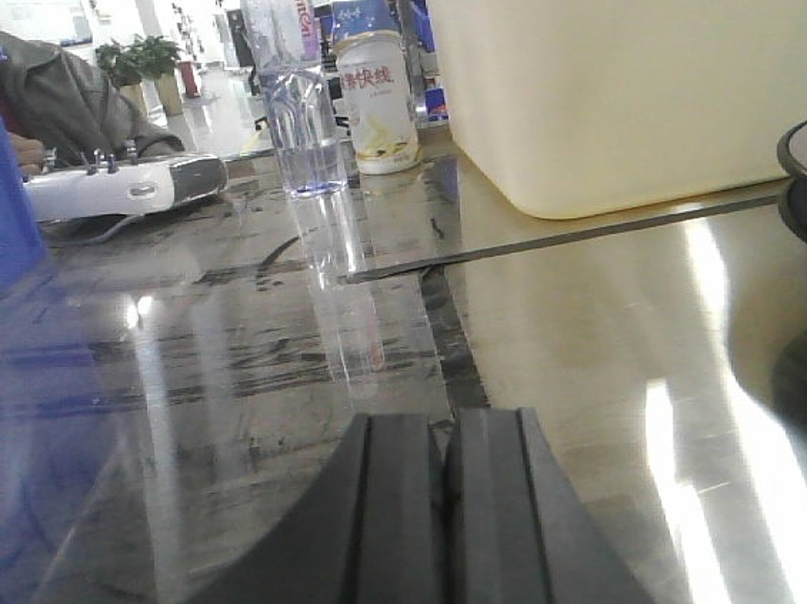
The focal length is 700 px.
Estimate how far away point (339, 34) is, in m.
0.643
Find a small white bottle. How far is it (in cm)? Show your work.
Location: (366, 37)
Opposite edges: (342, 85), (405, 73)
Span in pixels = sqrt((405 - 342)^2 + (85 - 73)^2) = 64 px
Real span ≈ 6.0 cm
Distance from the camera = focal length * real span / span in pixels = 700 * 6.0 / 64 = 65.6 cm
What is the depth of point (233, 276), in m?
0.477
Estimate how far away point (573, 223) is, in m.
0.469
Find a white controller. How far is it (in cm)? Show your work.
Location: (157, 184)
Opposite edges: (124, 162), (128, 214)
Span in pixels = sqrt((128 - 124)^2 + (214 - 162)^2) = 52 px
Real span ≈ 4.6 cm
Distance from the camera = focal length * real span / span in pixels = 700 * 4.6 / 52 = 61.9 cm
